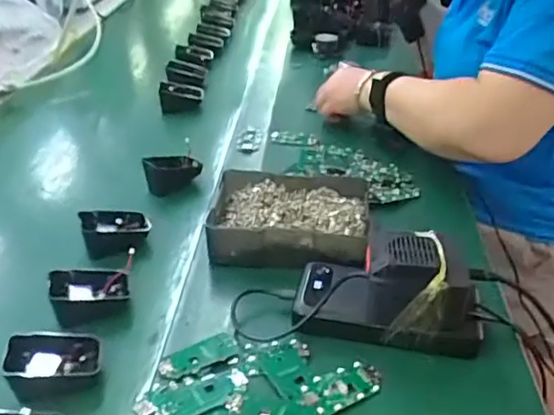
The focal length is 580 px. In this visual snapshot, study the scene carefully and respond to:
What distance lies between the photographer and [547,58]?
1.943 ft

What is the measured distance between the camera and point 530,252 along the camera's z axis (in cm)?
73.0

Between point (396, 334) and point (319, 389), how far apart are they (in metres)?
0.081

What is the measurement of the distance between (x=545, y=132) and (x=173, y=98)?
0.544 metres

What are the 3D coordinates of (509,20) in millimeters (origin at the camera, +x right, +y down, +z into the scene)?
(253, -203, 626)

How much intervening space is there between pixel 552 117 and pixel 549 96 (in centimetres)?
4.2

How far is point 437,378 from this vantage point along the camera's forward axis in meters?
0.446

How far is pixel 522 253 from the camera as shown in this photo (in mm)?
737

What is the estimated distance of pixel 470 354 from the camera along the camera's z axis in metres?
0.459

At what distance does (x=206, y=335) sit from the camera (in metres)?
0.497

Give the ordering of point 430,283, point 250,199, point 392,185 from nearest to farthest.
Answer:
1. point 430,283
2. point 250,199
3. point 392,185

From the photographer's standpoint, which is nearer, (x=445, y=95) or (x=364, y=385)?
(x=364, y=385)

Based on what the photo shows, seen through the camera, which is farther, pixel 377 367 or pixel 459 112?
pixel 459 112

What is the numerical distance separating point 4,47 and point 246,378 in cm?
110.3

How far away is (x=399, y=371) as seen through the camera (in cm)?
45.1

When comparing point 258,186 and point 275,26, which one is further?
point 275,26

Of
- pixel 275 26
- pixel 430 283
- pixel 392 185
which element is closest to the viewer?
pixel 430 283

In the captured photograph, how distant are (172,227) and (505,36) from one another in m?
0.425

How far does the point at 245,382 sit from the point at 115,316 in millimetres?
151

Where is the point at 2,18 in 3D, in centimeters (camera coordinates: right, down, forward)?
(-56.6, -39.0, 121.4)

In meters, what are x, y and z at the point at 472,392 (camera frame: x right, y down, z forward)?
(0.151, 0.142, 0.437)

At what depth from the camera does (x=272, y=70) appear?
109.5cm

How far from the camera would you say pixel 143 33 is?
1692mm
